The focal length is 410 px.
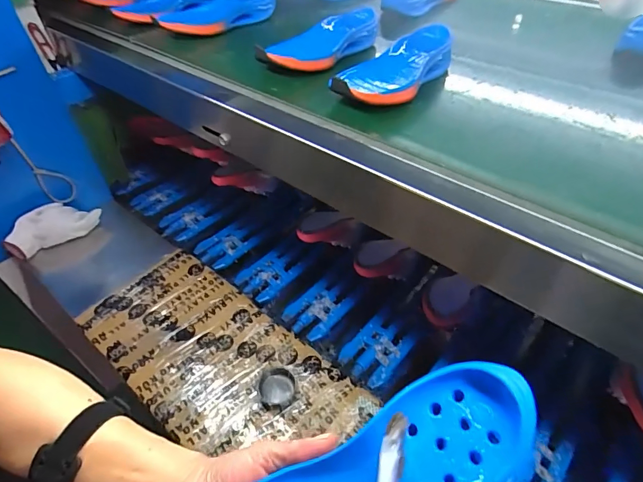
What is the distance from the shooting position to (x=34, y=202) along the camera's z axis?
0.87m

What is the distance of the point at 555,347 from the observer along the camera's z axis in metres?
0.77

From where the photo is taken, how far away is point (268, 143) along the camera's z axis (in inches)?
20.27

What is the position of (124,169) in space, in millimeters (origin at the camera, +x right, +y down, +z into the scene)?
(-520, -188, 1081)

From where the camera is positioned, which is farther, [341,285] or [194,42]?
[341,285]

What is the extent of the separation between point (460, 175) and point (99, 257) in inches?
36.31

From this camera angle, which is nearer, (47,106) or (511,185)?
(511,185)

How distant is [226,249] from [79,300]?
0.47 metres

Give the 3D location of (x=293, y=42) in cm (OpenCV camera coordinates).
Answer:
(-4.3, -30.4, 62.8)

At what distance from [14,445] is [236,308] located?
459mm

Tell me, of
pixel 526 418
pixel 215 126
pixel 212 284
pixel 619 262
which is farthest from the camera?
pixel 212 284

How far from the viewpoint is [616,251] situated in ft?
1.11

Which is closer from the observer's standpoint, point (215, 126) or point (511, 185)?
point (511, 185)

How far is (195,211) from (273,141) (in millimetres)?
556

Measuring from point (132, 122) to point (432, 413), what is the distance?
993 millimetres

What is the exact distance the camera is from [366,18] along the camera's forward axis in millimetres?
650

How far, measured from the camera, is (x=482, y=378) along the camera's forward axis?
251 millimetres

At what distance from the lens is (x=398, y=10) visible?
2.491ft

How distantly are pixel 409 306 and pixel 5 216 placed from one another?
83.6 cm

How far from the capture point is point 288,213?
3.219 feet

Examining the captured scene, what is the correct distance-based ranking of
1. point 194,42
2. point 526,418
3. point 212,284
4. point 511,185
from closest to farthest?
point 526,418, point 511,185, point 194,42, point 212,284

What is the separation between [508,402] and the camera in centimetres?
23.9

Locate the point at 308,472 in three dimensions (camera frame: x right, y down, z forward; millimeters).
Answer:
(-8, 149, 263)
